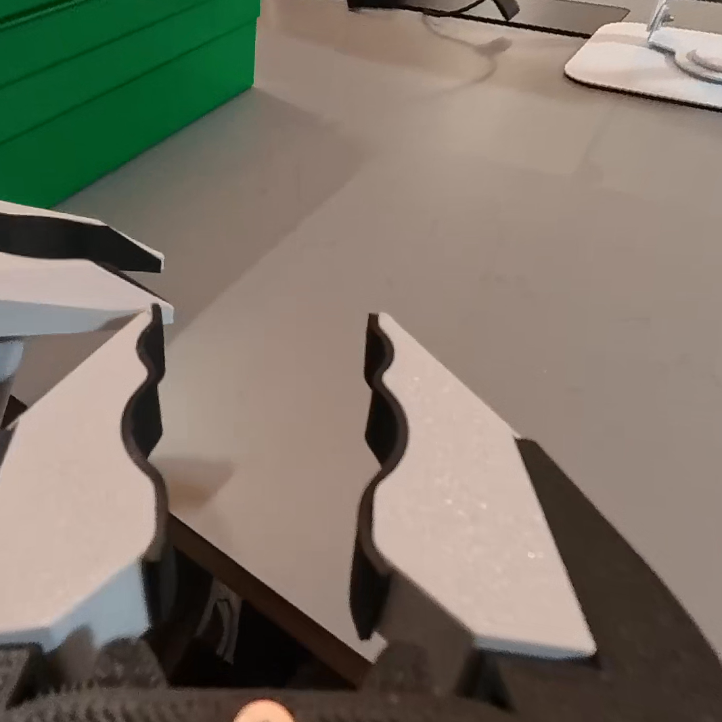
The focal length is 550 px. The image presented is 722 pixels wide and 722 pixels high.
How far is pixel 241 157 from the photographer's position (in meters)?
0.364

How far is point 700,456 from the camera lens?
23.0 centimetres

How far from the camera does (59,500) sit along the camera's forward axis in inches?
2.82

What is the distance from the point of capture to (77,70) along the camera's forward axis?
280mm

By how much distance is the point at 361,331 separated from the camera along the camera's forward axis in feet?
0.850

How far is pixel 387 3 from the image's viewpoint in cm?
60.2

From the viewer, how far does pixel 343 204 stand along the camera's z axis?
1.093 ft

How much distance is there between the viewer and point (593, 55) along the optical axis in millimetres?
511

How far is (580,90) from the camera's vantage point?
46.9 centimetres

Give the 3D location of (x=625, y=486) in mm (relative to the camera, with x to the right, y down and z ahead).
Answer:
(90, 44, 217)

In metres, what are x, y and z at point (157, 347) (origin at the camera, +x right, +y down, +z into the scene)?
(-0.048, -0.004, 0.118)

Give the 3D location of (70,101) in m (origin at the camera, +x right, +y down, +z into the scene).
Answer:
(-0.168, -0.149, 0.284)
